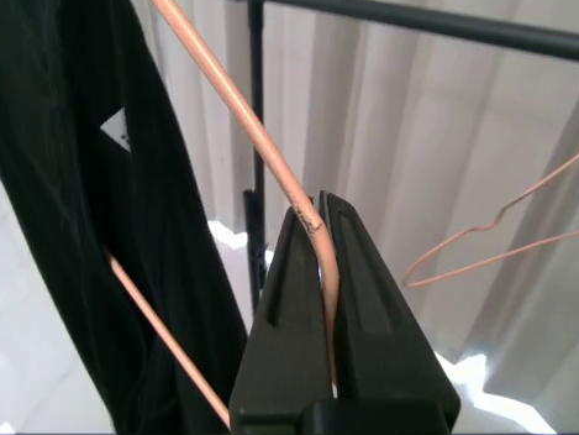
Q: distance from point (487, 56) to point (238, 162) in m?
A: 0.97 m.
Q: Is point (480, 263) nearer to the camera than point (245, 263), or the other way round?
A: Point (480, 263).
Q: So how far away from us is point (296, 89) in this picture in m?
A: 1.20 m.
Q: Camera distance of point (383, 51) in m?
A: 0.99 m.
Q: Depth reading at point (487, 56) in m?
A: 0.83 m.
Q: Camera distance of point (238, 162) in m?
A: 1.57 m.
Q: Need depth of point (272, 48) from the camera. Answer in m.
A: 1.20 m.
